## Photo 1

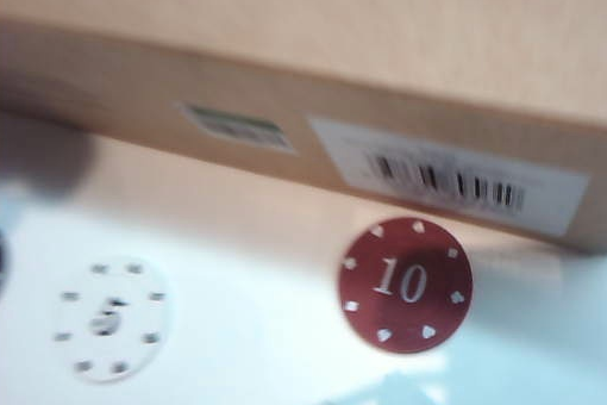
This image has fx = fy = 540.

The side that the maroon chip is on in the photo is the right.
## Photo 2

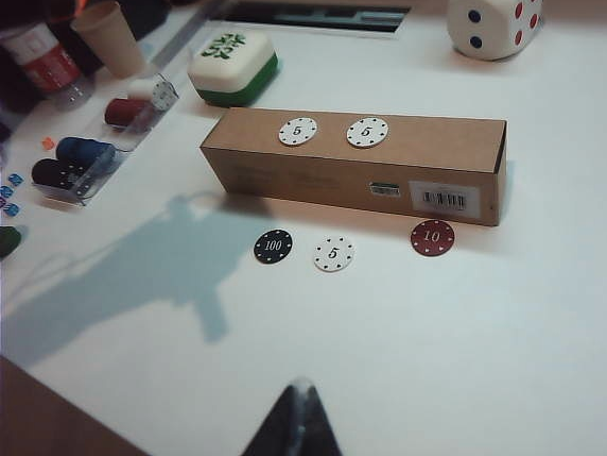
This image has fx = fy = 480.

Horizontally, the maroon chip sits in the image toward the right.
